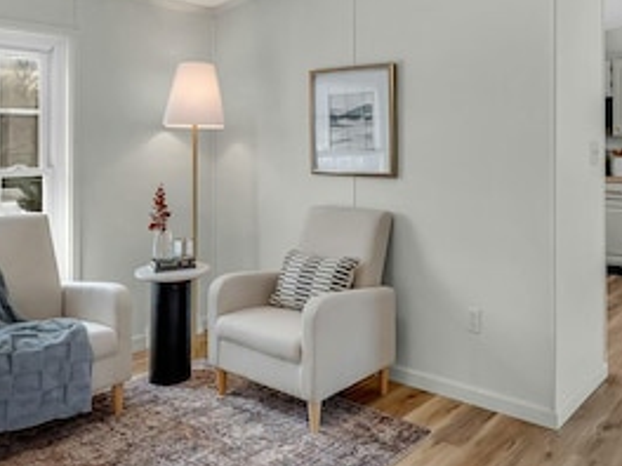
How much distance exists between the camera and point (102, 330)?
319 centimetres

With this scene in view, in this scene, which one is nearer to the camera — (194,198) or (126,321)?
(126,321)

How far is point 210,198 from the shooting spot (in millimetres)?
4495

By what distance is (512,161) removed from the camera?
290 cm

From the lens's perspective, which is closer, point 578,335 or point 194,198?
point 578,335

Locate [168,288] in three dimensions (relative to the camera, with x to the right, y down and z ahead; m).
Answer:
(-0.73, 0.26, 3.51)

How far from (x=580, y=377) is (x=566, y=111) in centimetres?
133

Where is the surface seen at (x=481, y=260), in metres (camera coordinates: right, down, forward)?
(0.86, 0.12, 3.09)

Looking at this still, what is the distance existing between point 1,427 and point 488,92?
2.54 metres

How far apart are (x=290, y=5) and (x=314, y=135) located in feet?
2.80

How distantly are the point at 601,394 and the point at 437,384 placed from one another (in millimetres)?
848

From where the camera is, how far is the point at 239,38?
4207 mm

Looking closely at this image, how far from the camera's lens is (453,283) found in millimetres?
3222

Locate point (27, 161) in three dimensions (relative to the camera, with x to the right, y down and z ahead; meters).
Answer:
(-1.60, -0.44, 3.75)

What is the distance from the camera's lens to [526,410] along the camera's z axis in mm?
2995

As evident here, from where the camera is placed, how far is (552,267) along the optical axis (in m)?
2.83

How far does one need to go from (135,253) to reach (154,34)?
1403 millimetres

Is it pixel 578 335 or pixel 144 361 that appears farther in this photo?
pixel 144 361

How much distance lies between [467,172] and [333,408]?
133cm

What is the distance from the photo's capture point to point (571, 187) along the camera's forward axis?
9.68ft

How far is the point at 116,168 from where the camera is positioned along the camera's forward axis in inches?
157
